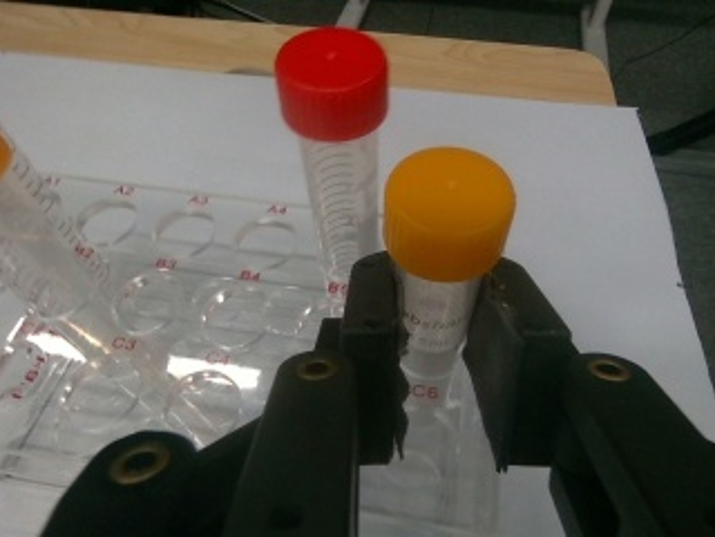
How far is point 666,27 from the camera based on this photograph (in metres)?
1.462

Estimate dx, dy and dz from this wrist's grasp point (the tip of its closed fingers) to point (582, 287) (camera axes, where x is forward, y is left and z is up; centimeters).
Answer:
(9.3, -8.2, 0.0)

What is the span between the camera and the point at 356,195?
106 millimetres

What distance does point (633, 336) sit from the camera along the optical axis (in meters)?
0.190

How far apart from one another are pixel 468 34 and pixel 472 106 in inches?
53.22

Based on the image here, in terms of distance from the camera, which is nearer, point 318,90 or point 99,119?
point 318,90

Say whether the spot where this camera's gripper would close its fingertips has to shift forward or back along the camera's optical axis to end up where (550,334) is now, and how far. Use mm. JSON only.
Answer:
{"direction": "back", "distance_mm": 40}

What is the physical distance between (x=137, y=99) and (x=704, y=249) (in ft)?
3.729

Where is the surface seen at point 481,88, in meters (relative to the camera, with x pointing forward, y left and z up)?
(0.320, -0.083, 0.121)

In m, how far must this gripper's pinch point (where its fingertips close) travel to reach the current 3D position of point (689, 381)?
0.134

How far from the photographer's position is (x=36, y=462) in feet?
0.564

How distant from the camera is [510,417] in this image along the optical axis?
0.254 feet

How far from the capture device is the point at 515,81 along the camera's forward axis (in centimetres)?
32.4

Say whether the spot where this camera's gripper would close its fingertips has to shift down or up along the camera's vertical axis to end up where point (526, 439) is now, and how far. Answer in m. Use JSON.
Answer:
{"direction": "down", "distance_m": 0.020}

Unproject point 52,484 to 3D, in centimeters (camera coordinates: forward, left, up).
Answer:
(16.9, 10.3, -7.3)

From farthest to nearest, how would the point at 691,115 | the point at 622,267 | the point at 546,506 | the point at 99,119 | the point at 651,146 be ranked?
1. the point at 691,115
2. the point at 651,146
3. the point at 99,119
4. the point at 622,267
5. the point at 546,506

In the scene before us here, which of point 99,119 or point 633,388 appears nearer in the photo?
point 633,388

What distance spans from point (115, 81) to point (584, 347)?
303 millimetres

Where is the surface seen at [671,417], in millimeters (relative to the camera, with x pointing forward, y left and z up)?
(59, -40, -19)

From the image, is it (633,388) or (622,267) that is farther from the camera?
(622,267)

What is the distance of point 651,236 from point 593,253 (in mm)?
31

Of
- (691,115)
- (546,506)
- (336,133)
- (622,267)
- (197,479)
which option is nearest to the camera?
(197,479)

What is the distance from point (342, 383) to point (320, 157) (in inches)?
1.83

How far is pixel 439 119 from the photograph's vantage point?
0.899 feet

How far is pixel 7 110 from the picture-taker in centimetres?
29.1

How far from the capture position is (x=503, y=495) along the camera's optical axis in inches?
6.10
